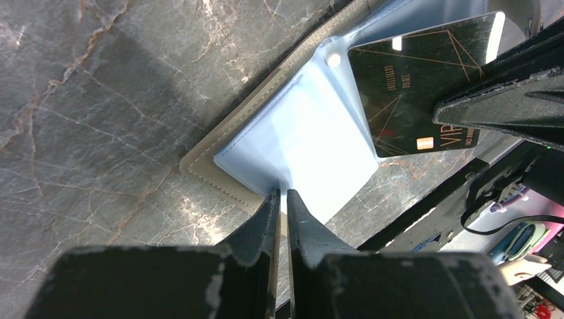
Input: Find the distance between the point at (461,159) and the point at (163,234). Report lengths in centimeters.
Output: 25.5 centimeters
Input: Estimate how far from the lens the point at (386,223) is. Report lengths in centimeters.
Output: 25.4 centimeters
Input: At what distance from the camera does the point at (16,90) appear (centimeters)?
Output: 8.1 centimeters
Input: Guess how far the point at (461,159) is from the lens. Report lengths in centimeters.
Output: 26.2 centimeters
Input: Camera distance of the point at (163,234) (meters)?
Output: 0.135 meters
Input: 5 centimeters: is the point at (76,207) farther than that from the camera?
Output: yep
